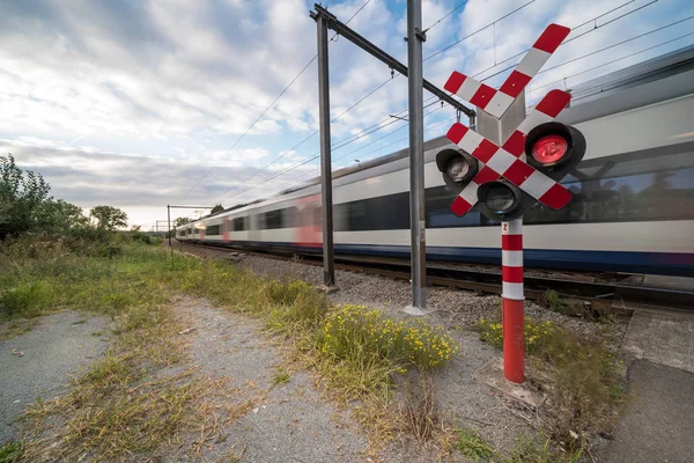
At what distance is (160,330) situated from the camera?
333cm

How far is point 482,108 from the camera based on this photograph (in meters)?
2.04

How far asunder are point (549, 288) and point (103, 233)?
1961 centimetres

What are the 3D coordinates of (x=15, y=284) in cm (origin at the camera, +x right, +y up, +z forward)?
(-672, -107, 557)

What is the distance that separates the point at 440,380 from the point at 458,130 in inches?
79.6

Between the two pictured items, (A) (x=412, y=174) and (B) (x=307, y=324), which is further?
(A) (x=412, y=174)

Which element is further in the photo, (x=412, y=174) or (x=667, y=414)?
(x=412, y=174)

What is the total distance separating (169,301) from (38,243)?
361 inches

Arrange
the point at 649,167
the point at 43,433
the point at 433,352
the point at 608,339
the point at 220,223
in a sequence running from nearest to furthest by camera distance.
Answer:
the point at 43,433 → the point at 433,352 → the point at 608,339 → the point at 649,167 → the point at 220,223

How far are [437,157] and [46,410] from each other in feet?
10.8

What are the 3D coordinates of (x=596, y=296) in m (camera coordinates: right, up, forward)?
(3.78, -0.99, 4.17)

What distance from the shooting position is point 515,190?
72.1 inches

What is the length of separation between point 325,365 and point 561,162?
2.24m

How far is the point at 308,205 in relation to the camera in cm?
1076

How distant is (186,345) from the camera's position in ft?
9.62

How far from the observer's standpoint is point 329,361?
2.37 meters

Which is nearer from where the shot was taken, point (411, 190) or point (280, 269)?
point (411, 190)

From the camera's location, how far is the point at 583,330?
3416mm

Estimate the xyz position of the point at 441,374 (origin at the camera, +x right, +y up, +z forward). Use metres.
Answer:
(0.82, -1.24, 2.38)

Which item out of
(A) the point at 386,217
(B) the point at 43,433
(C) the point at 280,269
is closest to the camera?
(B) the point at 43,433

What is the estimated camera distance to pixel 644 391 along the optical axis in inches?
84.4

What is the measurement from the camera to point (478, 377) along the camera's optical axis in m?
2.30

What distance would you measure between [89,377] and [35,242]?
38.2 ft
